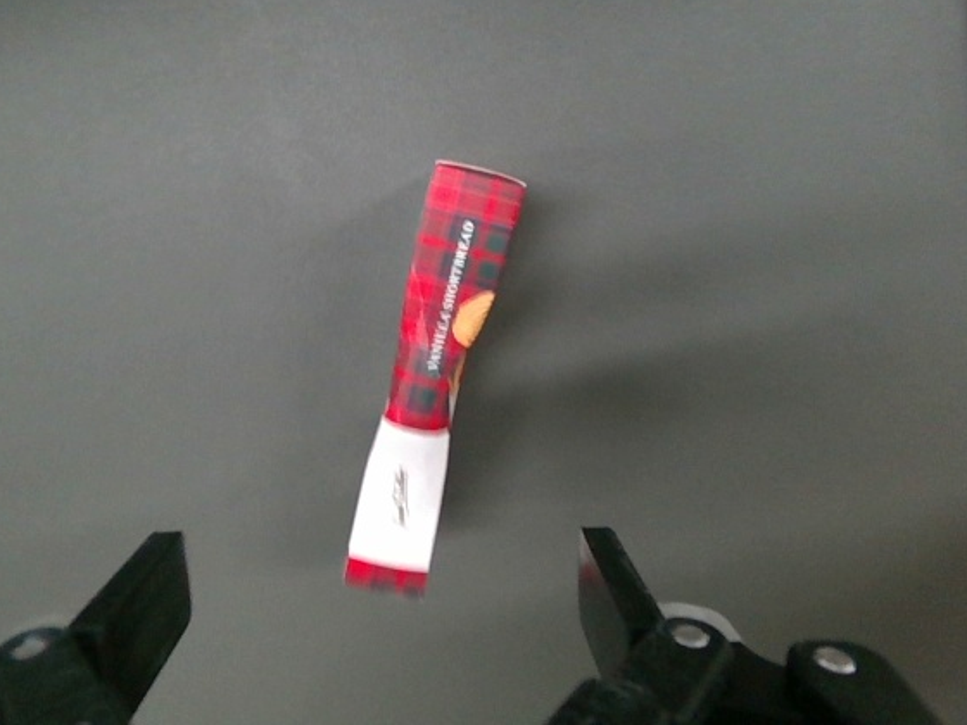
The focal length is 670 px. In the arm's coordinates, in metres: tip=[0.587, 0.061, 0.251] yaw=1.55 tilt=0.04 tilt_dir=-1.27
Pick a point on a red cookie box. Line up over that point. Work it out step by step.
Red cookie box: at (432, 377)
Spot straight below the gripper: (411, 379)
Error right in the picture ≈ 0.010 m
Error up in the picture ≈ 0.001 m
Picture right, in the arm's axes = (cos(yaw), sin(yaw)) = (cos(1.55), sin(1.55)) = (0.021, 1.000)
Picture up, in the arm's axes = (-sin(yaw), cos(yaw)) = (-1.000, 0.021)
Move = error right × picture right + error up × picture up = 0.010 × (0.021, 1.000) + 0.001 × (-1.000, 0.021) = (-0.001, 0.010) m
Goal = tip + move = (0.587, 0.061) + (-0.001, 0.010) = (0.586, 0.071) m
Distance to move = √((-0.001)² + 0.010²) = 0.010 m
Lined up before the move (within 0.02 m)? 0.010 < 0.02, so yes
